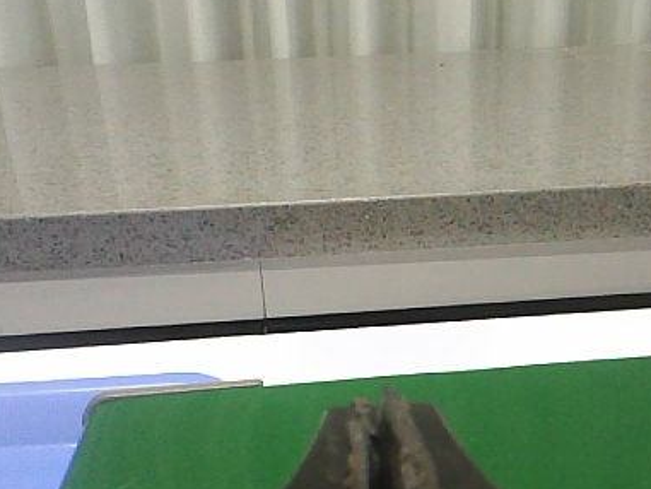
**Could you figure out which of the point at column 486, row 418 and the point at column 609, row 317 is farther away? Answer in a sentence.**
Of the point at column 486, row 418 and the point at column 609, row 317, the one farther from the camera is the point at column 609, row 317.

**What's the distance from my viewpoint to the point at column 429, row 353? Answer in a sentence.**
The point at column 429, row 353 lies at roughly 52 centimeters from the camera.

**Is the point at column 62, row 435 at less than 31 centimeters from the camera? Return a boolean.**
false

